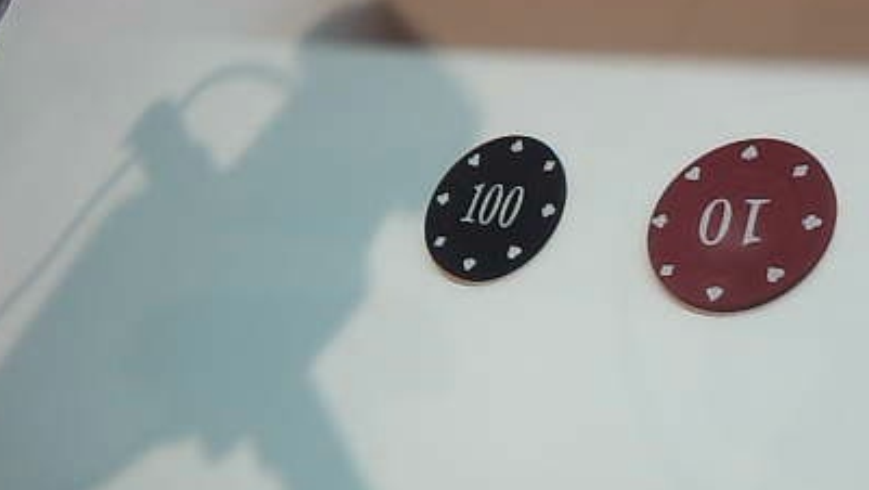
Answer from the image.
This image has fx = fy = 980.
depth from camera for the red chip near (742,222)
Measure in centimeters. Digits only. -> 20.2
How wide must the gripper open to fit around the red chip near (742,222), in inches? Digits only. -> 1.5
